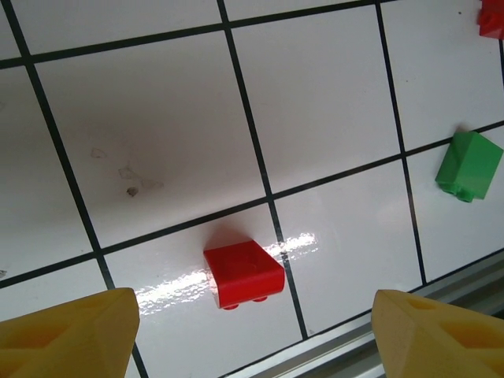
Which is safer from a crop that removes the top part of the photo, the green lego at <469, 166> or the metal rail at <442, 287>?
a) the green lego
b) the metal rail
Answer:
b
To widen the gap between the metal rail at <442, 287> and the red lego at <243, 272> by nudging only the red lego at <243, 272>, which side of the red lego at <243, 272> do you touch, right or left, in the camera's view?
a) left
b) right
Answer:
b
If a robot misplaced the metal rail at <442, 287> onto the red lego at <243, 272>'s location, which direction in the image fixes it, right or left?
a) left
b) right
Answer:
b
Treating the image as a 2D array with row 0 at the bottom, is the red lego at <243, 272> in a higher-numbered row than the green lego at <469, 166>?
a) yes
b) no
Answer:
b
To get the red lego at <243, 272> sharp after focusing on the metal rail at <442, 287>, would the focus have to move closer in?
a) no
b) yes
Answer:
b
Considering only the red lego at <243, 272> and the metal rail at <442, 287>, is the metal rail at <442, 287> in the foreground or the background?
a) the foreground
b) the background
Answer:
b
